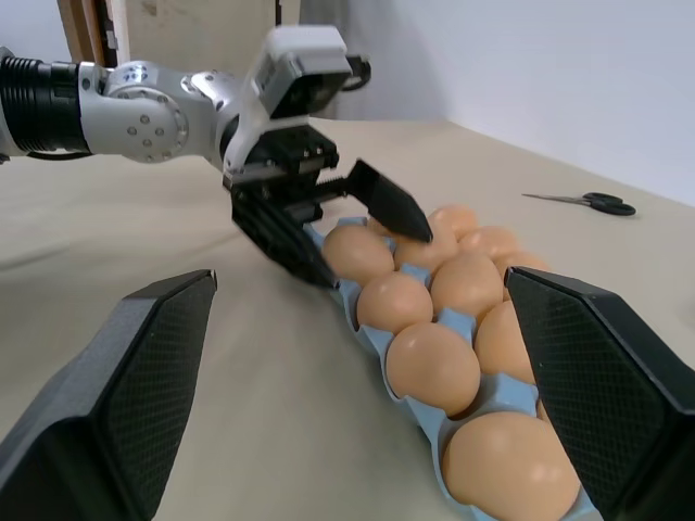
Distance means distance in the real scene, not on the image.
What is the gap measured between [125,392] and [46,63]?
28.7cm

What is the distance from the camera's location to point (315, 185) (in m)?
0.299

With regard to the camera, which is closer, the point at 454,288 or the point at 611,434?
the point at 611,434

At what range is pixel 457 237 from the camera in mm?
324

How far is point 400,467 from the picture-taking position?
0.190m

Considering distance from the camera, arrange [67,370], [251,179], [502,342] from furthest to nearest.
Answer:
1. [251,179]
2. [502,342]
3. [67,370]

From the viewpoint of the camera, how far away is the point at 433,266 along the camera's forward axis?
0.866 ft

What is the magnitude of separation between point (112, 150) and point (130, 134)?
19mm

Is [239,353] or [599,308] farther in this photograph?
[239,353]

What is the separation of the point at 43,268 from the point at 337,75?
0.249 metres

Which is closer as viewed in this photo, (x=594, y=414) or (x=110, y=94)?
(x=594, y=414)

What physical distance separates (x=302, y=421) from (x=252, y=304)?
0.329 feet

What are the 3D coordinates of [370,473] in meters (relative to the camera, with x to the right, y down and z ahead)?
(0.012, 0.093, 0.185)

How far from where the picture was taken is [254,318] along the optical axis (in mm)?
270

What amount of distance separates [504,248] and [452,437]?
0.159m

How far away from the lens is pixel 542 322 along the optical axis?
3.40 inches

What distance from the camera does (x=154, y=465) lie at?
0.228ft

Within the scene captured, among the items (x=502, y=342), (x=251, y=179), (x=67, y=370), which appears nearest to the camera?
(x=67, y=370)

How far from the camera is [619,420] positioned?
6.4 cm

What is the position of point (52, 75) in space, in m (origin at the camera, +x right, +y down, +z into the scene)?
(-0.175, -0.111, 0.256)

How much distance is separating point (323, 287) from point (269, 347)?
0.155ft

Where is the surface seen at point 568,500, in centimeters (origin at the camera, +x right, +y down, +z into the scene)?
(7.7, 8.2, 14.4)

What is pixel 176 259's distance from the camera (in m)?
0.327
